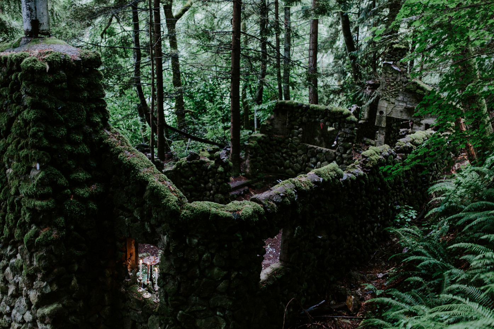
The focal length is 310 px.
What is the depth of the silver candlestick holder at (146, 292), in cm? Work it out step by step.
Opposite edges: (149, 280), (145, 298)
Real size ≈ 25.8 cm
Size in pixels = √((149 - 145)² + (298 - 280)²) = 18 px
Distance = focal length × real size / size in pixels = 310 × 25.8 / 18 = 444.3 cm
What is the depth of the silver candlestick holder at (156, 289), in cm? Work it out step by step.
Opposite edges: (157, 282), (156, 302)
Real size ≈ 27.4 cm
Size in pixels = √((157 - 156)² + (302 - 282)²) = 20 px
Distance = focal length × real size / size in pixels = 310 × 27.4 / 20 = 424.7 cm
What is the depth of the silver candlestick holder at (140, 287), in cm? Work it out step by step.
Opposite edges: (138, 278), (141, 291)
Real size ≈ 20.8 cm
Size in pixels = √((141 - 138)² + (291 - 278)²) = 13 px
Distance = focal length × real size / size in pixels = 310 × 20.8 / 13 = 496.0 cm
